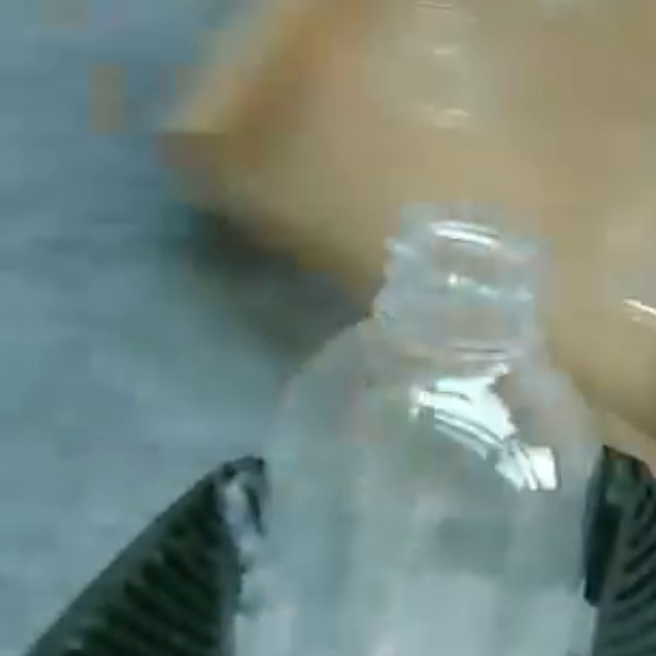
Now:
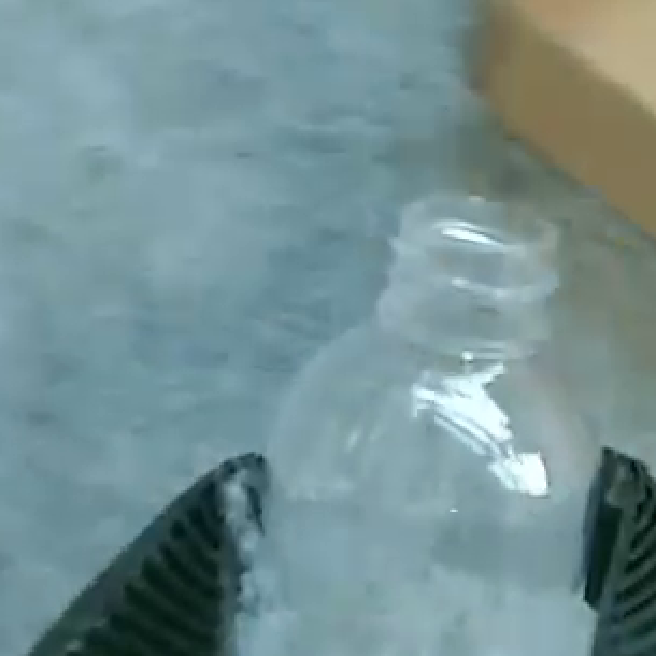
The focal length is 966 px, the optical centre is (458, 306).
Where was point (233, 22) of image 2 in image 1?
out of view
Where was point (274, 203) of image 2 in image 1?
[30, 306]
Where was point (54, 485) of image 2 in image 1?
out of view
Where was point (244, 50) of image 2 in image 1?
out of view
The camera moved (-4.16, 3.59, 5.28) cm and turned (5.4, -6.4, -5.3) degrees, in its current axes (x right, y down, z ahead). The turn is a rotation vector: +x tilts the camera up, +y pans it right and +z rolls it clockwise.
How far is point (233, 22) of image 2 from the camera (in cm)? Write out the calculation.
Match in image 1: out of view, so can't triangulate
Depth ≈ 21.3 cm
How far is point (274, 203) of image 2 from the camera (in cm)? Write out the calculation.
Match in image 1: (30, 306)
Lens distortion: small
With the camera's turn undone = (30, 306) rotated by (-5.4, 6.4, 5.3) degrees = (150, 362)
Parallax in y = 362 - 203 = 159 px
Pixels from centre = 362 - 306 = 56 px
Depth = (focal length · move down - pixels from centre · move ahead) / parallax = (966 · 3.59 - 56 · 5.28) / 159 = (3467.94 - 295.68) / 159 = 3172.26 / 159 = 20.0 cm
